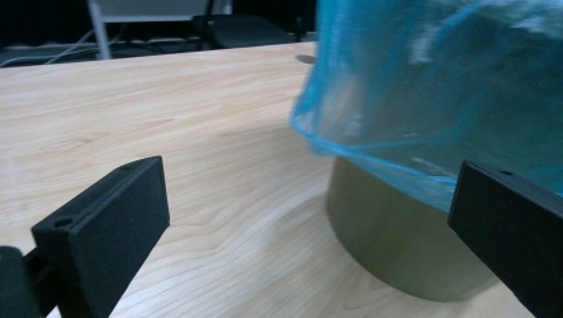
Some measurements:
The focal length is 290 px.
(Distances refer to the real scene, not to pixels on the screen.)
### What is the Euclidean distance between the point at (47,180) and the point at (61,200)? Tell me briefly.
3.1 cm or so.

### What is the Euclidean distance between the point at (88,52) and the point at (55,126)? Tell me briefly.
177.1 cm or so.

### What is the Euclidean distance between the point at (534,288) and the point at (15,107)? Tell me briefly.
44.3 cm or so.

